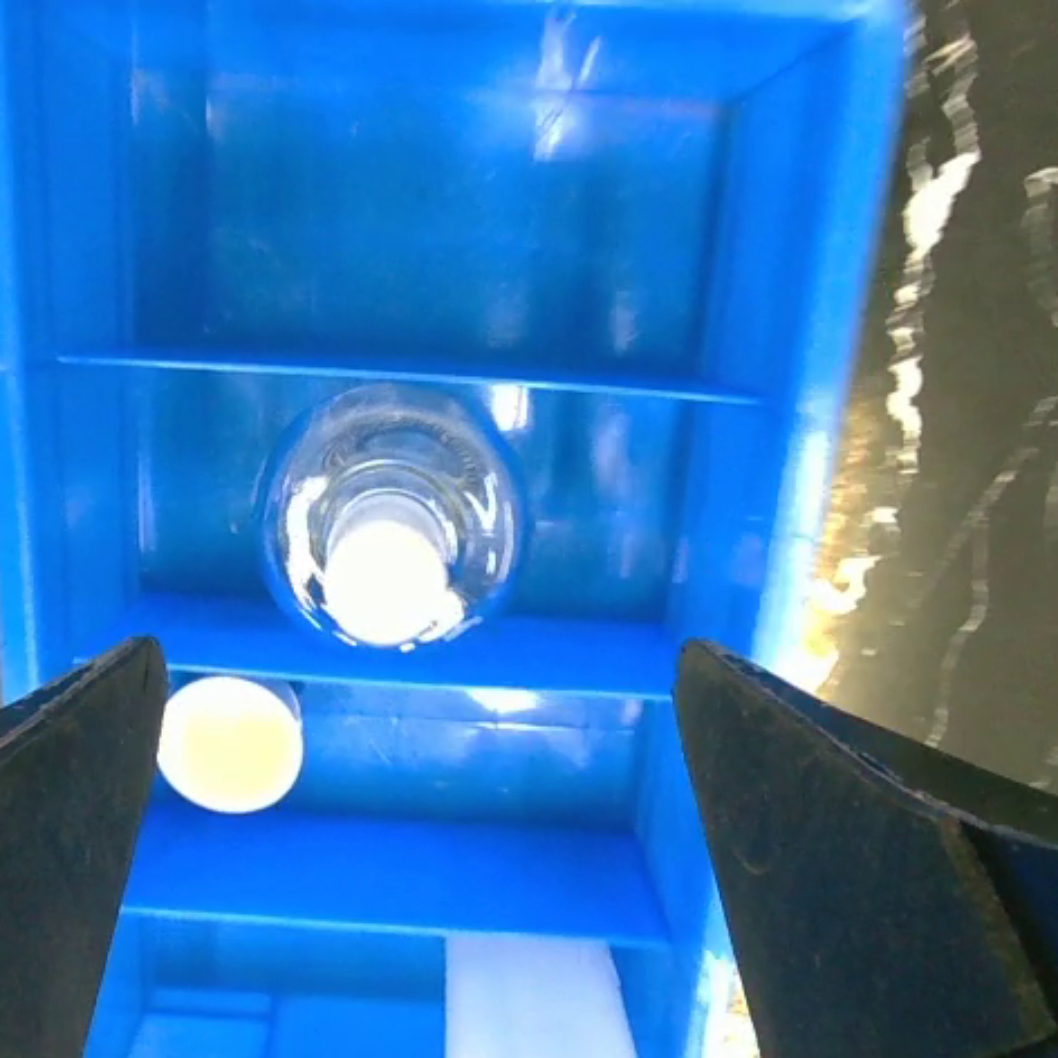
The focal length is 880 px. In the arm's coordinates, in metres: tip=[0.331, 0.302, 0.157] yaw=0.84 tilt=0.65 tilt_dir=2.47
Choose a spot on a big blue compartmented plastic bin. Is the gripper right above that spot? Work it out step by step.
Big blue compartmented plastic bin: pixel (590, 218)
Where the gripper would land: (427, 598)
Error right in the image ≈ 0.046 m
Error up in the image ≈ 0.090 m
Image right, in the arm's axes = (cos(yaw), sin(yaw)) = (cos(0.84), sin(0.84)) = (0.667, 0.745)
Image up, in the arm's axes = (-sin(yaw), cos(yaw)) = (-0.745, 0.667)
Move = error right × image right + error up × image up = 0.046 × (0.667, 0.745) + 0.090 × (-0.745, 0.667) = (-0.036, 0.094) m
Target = tip + move = (0.331, 0.302) + (-0.036, 0.094) = (0.295, 0.396) m
Distance to move = √((-0.036)² + 0.094²) = 0.101 m
Lined up (within 0.02 m)? 0.101 ≥ 0.02, so no
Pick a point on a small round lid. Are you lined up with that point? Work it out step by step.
Small round lid: pixel (231, 749)
Where the gripper would land: (427, 598)
Error right in the image ≈ -0.063 m
Error up in the image ≈ -0.069 m
Image right, in the arm's axes = (cos(yaw), sin(yaw)) = (cos(0.84), sin(0.84)) = (0.667, 0.745)
Image up, in the arm's axes = (-sin(yaw), cos(yaw)) = (-0.745, 0.667)
Move = error right × image right + error up × image up = -0.063 × (0.667, 0.745) + (-0.069) × (-0.745, 0.667) = (0.009, -0.093) m
Target = tip + move = (0.331, 0.302) + (0.009, -0.093) = (0.340, 0.209) m
Distance to move = √(0.009² + (-0.093)²) = 0.093 m
Lined up (within 0.02 m)? 0.093 ≥ 0.02, so no
